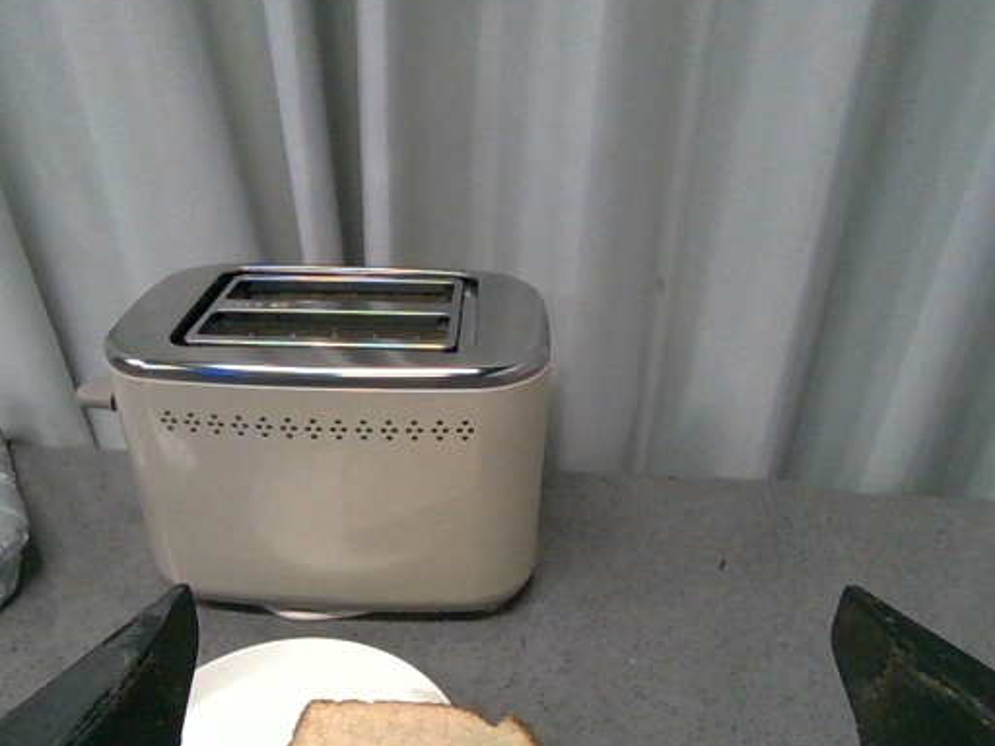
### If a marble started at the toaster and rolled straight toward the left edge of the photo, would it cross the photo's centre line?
no

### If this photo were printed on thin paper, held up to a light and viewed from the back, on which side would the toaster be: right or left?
right

